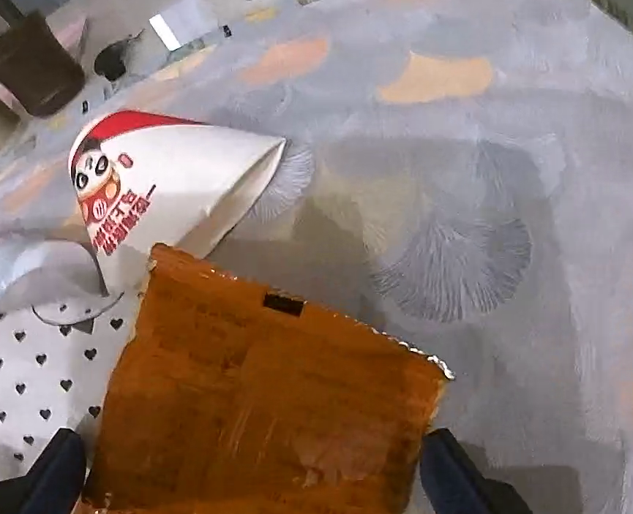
(1) Give a pixel on the orange snack wrapper, and its distance along the optical axis in meters.
Solution: (257, 472), 0.097 metres
(2) Give an estimate of the distance between the spot at (299, 503) and the spot at (390, 246). I need it in meters.
Solution: Around 0.092 metres.
(3) checking depth order, the spot at (5, 504) or the spot at (241, 244) nearer the camera?
Solution: The spot at (5, 504).
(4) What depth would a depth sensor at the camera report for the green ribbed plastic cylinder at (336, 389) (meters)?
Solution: Green ribbed plastic cylinder not found.
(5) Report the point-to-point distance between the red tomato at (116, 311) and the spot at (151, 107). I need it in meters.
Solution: Not found.
